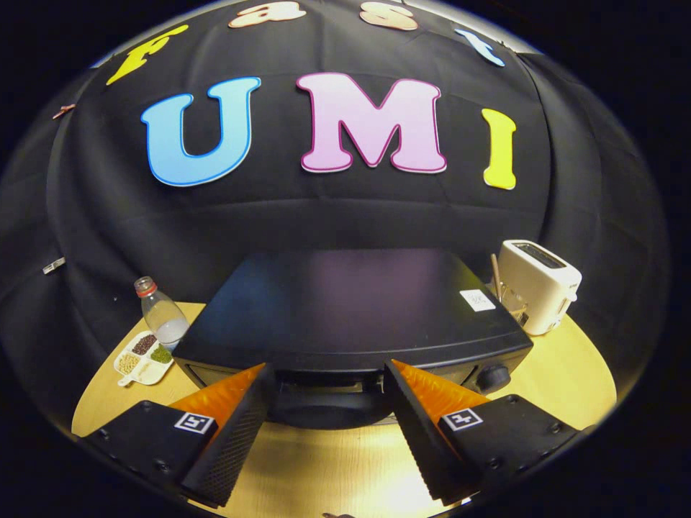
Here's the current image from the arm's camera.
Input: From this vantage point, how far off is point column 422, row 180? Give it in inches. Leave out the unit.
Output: 21.7
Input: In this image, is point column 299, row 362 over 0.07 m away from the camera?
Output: yes
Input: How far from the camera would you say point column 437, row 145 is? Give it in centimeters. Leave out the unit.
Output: 51.0
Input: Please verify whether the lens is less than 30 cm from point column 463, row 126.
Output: no
